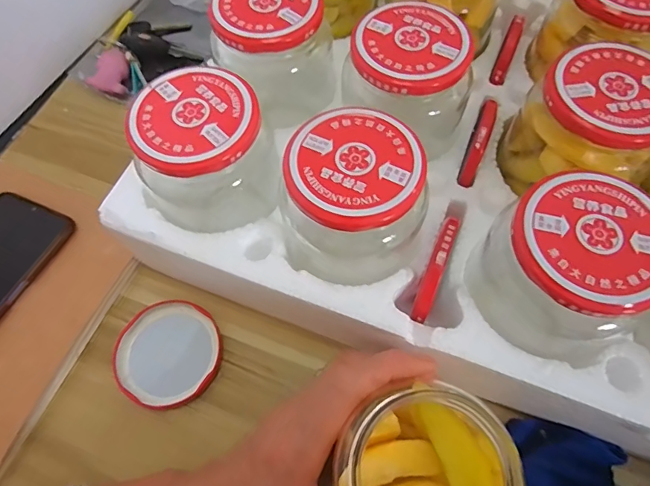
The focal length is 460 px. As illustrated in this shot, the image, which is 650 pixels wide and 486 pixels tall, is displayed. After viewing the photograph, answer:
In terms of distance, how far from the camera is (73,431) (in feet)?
1.003

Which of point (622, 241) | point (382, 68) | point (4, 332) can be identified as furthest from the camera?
point (4, 332)

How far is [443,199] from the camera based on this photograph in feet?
0.969

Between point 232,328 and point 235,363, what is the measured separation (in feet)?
0.084

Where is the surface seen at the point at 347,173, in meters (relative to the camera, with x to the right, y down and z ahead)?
(0.011, -0.034, 0.225)

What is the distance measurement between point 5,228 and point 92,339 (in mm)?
114

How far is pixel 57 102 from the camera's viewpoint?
0.421 metres

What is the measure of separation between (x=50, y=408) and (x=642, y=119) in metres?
0.398

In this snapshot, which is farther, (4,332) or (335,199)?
(4,332)

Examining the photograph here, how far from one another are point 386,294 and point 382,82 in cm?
12.0

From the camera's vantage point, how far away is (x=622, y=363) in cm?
23.9

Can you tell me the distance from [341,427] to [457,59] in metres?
0.205

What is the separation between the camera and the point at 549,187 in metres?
0.217

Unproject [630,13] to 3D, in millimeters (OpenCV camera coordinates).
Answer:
(185, -139, 272)

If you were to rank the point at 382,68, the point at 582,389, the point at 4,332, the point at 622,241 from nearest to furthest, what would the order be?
1. the point at 622,241
2. the point at 582,389
3. the point at 382,68
4. the point at 4,332

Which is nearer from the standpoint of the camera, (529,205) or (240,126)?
(529,205)

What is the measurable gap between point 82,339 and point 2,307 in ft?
0.205

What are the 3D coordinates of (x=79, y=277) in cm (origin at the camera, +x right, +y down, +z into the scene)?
(-18.3, 2.5, 34.6)

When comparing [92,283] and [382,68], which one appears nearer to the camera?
[382,68]

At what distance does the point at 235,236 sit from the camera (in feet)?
0.920

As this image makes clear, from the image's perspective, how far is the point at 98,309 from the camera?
331 millimetres

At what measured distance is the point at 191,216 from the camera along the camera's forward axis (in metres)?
0.280

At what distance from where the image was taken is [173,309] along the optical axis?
333mm
